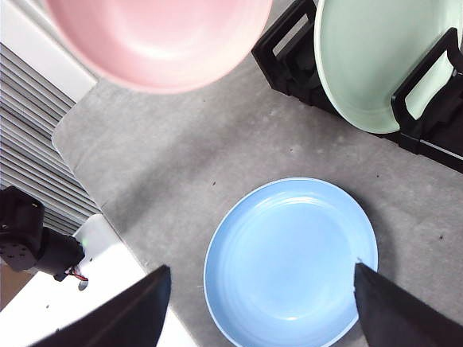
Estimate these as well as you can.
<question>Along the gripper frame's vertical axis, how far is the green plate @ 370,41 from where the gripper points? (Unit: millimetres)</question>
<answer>Go 80 mm up.</answer>
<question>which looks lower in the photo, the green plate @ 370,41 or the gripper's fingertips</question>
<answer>The gripper's fingertips are lower in the photo.</answer>
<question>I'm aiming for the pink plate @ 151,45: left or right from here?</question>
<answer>It's left for the pink plate @ 151,45.</answer>
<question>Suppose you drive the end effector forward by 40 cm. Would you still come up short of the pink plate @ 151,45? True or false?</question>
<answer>false</answer>
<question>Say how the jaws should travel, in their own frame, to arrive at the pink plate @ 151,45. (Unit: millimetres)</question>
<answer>The TCP reaches the pink plate @ 151,45 after a tool-frame translation of 94 mm left, 76 mm up and 228 mm forward.</answer>
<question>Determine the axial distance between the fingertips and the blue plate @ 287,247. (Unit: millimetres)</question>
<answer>Around 252 mm to go.</answer>
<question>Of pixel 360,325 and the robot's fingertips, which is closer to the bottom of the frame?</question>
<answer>Pixel 360,325 is closer to the bottom edge than the robot's fingertips.</answer>
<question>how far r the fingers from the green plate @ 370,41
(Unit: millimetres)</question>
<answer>334 mm in a straight line.</answer>
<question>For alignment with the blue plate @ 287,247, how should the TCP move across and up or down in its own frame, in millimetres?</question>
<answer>Move the gripper 30 mm right and 136 mm down.</answer>
